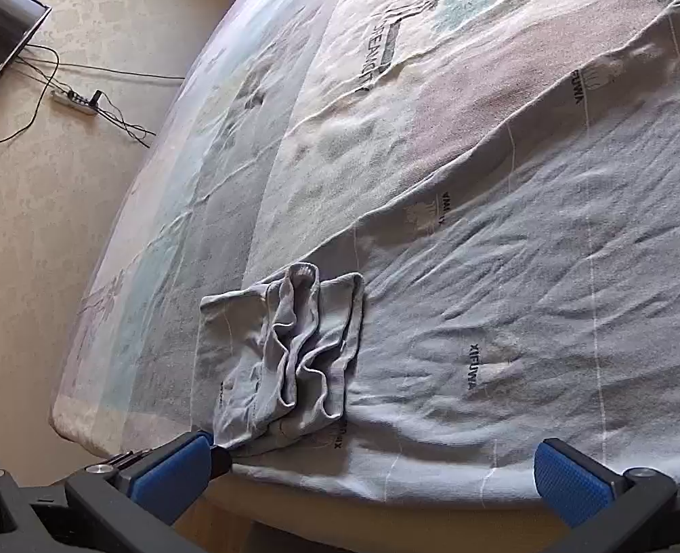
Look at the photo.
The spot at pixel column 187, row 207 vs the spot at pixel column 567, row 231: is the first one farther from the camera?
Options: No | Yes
Yes

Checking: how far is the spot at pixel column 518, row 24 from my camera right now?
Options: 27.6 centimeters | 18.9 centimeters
27.6 centimeters

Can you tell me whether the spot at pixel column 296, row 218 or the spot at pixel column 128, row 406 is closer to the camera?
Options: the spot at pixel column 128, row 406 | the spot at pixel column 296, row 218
the spot at pixel column 296, row 218

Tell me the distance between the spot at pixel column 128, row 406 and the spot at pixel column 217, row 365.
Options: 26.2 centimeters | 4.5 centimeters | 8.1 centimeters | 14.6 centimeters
26.2 centimeters

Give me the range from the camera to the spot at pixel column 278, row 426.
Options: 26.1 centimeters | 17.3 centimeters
26.1 centimeters

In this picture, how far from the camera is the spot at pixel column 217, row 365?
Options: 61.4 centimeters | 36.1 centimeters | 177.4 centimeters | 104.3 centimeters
36.1 centimeters

